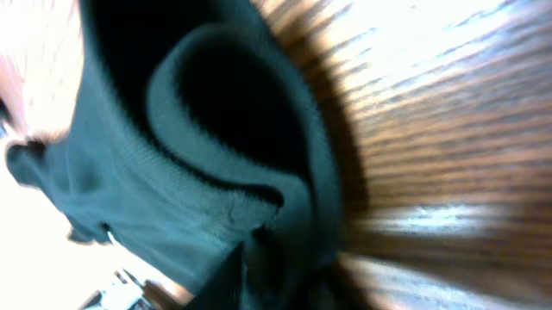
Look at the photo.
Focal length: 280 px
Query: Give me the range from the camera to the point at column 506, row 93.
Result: Around 4.3 centimetres.
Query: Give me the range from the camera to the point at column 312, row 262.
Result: Around 7.6 centimetres.
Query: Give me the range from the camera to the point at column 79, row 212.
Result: Around 27.0 centimetres.
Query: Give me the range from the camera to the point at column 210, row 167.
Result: Around 8.8 centimetres.
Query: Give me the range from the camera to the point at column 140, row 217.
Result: Around 16.7 centimetres.
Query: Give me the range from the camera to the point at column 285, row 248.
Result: Around 8.5 centimetres.
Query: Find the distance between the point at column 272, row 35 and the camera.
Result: About 6.6 centimetres from the camera.
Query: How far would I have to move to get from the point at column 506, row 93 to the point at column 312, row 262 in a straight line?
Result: Close to 5.7 centimetres.
